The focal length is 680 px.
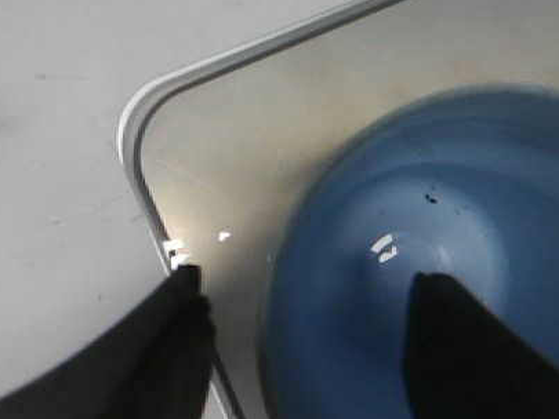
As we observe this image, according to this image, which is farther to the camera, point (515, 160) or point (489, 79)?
point (489, 79)

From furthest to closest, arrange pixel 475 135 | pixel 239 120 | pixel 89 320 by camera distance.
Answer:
pixel 89 320 → pixel 239 120 → pixel 475 135

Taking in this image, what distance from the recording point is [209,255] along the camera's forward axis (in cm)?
18.3

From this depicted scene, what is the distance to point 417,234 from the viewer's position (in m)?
0.182

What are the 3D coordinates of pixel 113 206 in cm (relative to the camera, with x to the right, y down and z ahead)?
(-5.3, -0.1, 22.1)

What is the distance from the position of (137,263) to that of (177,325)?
120 mm

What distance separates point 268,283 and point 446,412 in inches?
2.94

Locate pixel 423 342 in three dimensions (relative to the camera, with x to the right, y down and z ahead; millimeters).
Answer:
(27, 25, 126)

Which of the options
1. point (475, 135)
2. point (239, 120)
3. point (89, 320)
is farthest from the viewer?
point (89, 320)

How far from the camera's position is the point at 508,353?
0.094 meters

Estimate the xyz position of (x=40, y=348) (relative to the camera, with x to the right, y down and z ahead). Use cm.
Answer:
(-7.3, 4.2, 22.0)

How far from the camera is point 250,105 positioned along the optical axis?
183mm

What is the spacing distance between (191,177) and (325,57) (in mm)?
49

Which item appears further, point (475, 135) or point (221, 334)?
point (221, 334)

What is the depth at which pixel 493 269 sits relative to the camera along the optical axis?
0.584 feet

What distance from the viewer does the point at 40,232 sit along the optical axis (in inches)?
8.67

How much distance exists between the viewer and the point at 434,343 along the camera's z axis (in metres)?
0.118

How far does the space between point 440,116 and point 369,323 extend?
0.265ft

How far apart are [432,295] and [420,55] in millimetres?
88

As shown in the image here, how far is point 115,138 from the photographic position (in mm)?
221

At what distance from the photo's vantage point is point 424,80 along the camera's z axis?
0.184 meters

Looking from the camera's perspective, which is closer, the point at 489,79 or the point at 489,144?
the point at 489,144

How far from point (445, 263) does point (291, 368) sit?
0.049 meters
